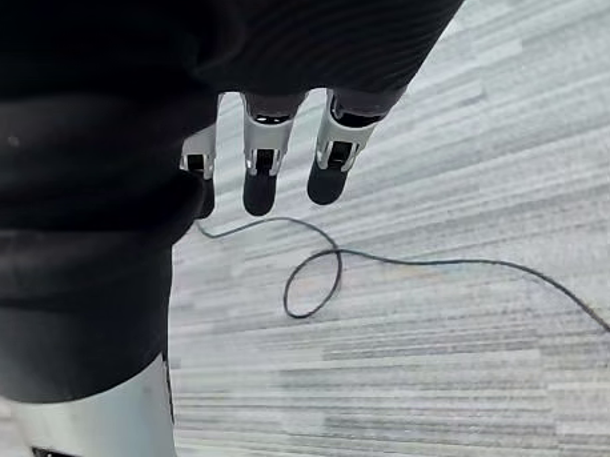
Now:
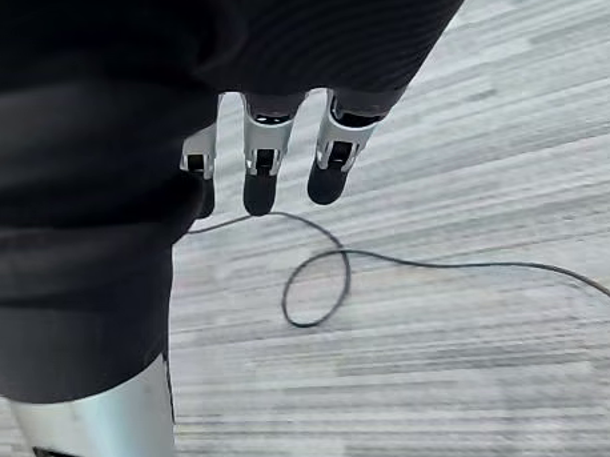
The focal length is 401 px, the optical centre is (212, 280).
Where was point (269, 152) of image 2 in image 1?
on the gripper
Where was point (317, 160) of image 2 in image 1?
on the gripper
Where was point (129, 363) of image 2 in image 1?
on the gripper
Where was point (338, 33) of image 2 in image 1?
on the gripper
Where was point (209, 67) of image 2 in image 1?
on the gripper
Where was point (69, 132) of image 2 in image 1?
on the gripper
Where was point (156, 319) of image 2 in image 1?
on the gripper
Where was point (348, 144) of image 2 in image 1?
on the gripper
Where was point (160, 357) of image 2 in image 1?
on the gripper
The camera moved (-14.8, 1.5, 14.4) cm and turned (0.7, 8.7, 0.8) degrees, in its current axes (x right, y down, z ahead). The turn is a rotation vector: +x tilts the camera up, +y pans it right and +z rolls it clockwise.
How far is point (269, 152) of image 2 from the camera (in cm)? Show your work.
Match in image 1: it moves with the camera, so can't triangulate
Depth by eye ≈ 16.1 cm
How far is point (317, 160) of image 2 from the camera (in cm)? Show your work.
Match in image 1: it moves with the camera, so can't triangulate
Depth by eye ≈ 16.2 cm
